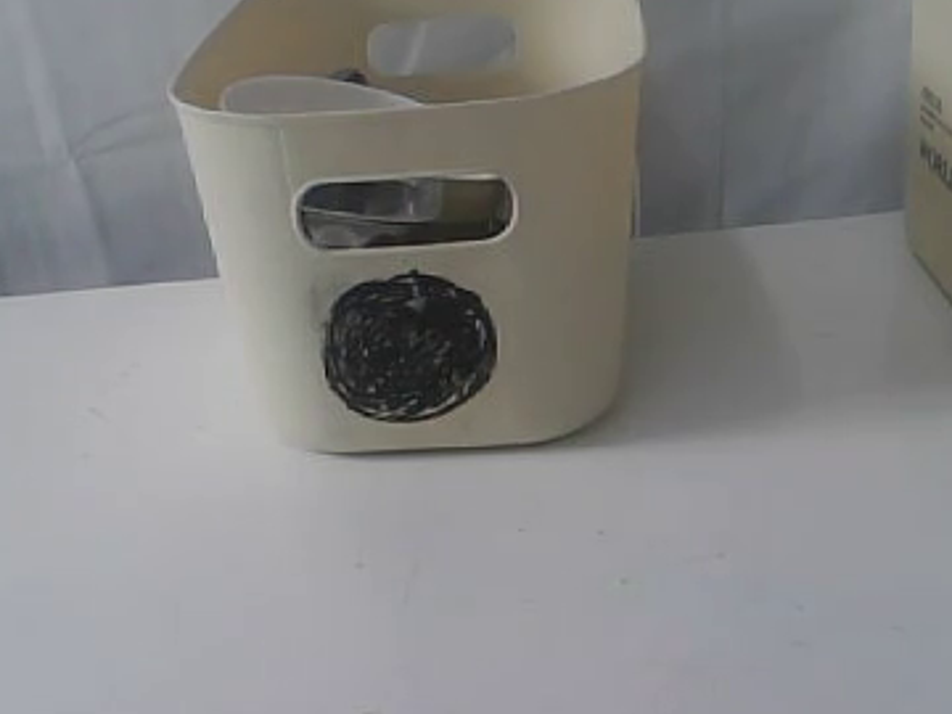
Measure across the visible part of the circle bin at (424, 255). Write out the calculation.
True size ~ 15.7 cm
Opposite edges: (206, 219), (634, 194)
Size in the image = sqrt((634 - 206)**2 + (219 - 194)**2) = 429 px
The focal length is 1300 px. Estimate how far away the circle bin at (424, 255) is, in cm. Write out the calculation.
Distance from the camera = focal length * true size / size in the image = 1300 * 15.7 / 429 = 47.6 cm
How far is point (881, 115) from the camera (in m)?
0.744
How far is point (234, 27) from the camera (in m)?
0.574
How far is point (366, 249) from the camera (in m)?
0.471
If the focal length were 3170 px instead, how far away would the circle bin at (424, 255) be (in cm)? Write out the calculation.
Distance from the camera = focal length * true size / size in the image = 3170 * 15.7 / 429 = 116.0 cm
